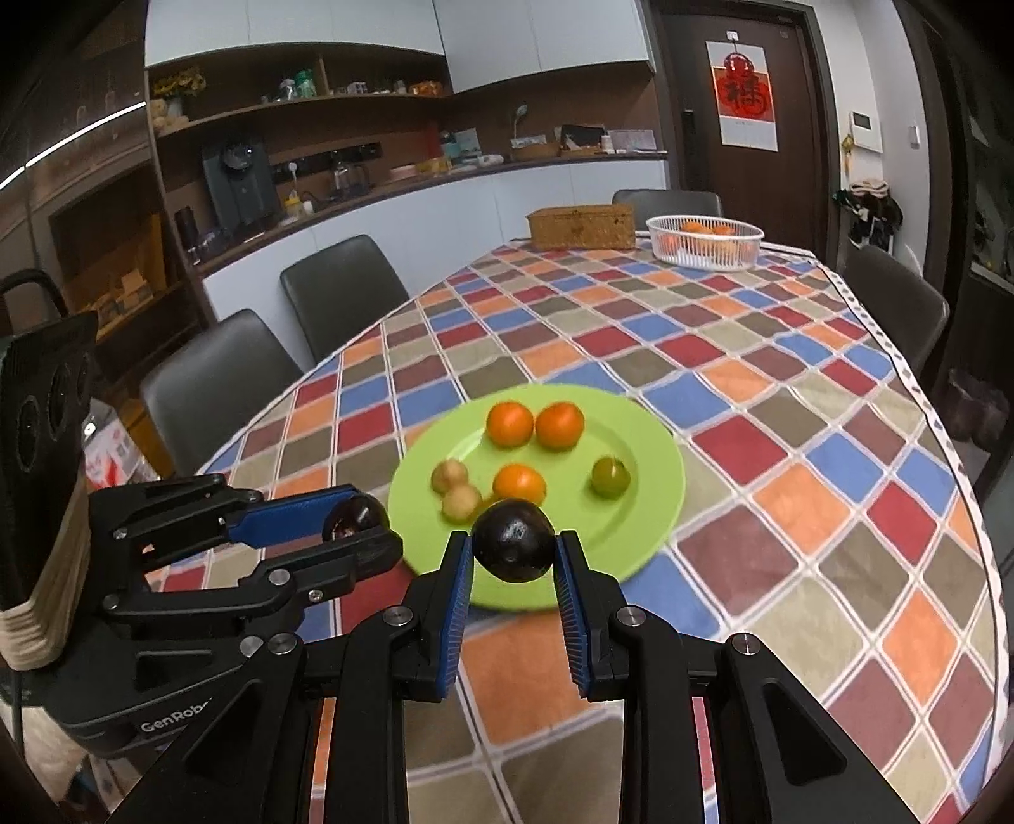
Question: What's the distance from my viewpoint to the green plate at (621,533) in centimetres? Digits only.
Answer: 23.6

Question: How far off is the orange at (561,421) from whoever took this picture in centimetres? Digits only.
Answer: 30.2

Question: I'd like to know the width of the dark fruit at (512,536). Report lengths in centimetres. Digits only.
Answer: 2.7

Question: Edge to edge, how wide is the orange at (561,421) in centimetres? Digits only.
Answer: 3.9

Question: Is the white basket at (695,250) farther from the camera than the dark fruit at (512,536), or is it the other way around?
Answer: white basket

